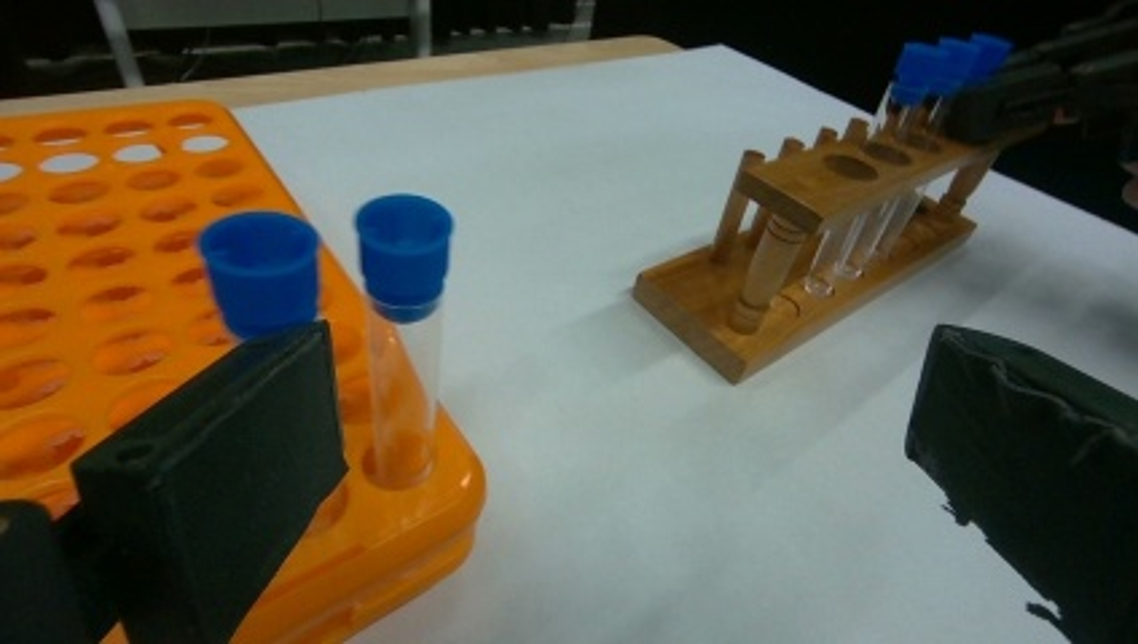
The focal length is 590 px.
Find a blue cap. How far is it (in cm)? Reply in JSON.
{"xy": [259, 248], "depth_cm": 8.8}
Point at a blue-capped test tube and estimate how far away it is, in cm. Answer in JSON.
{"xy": [403, 224], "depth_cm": 10.2}
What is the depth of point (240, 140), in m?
0.246
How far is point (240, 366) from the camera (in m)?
0.070
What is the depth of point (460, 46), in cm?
221.4
